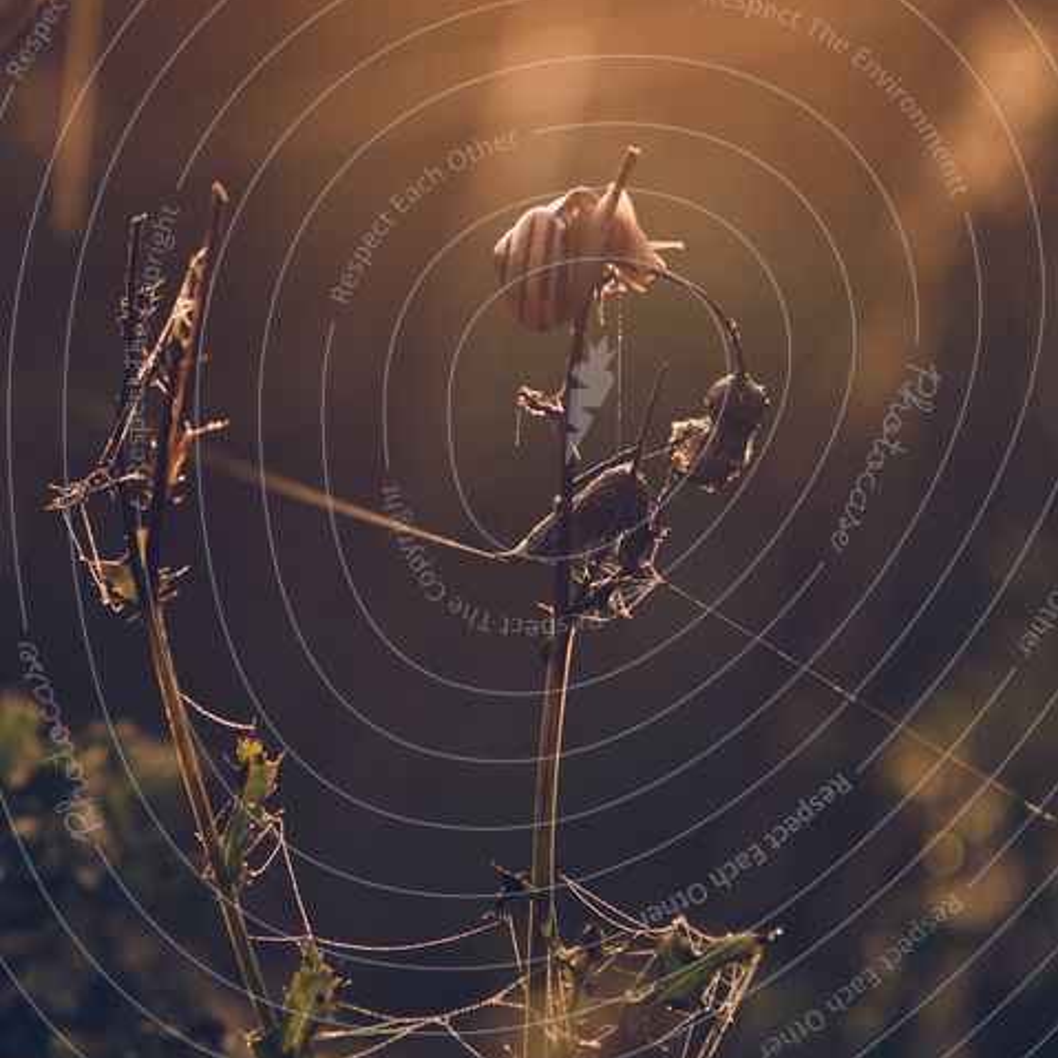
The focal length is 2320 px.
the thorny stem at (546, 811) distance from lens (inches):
12
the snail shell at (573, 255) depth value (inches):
12
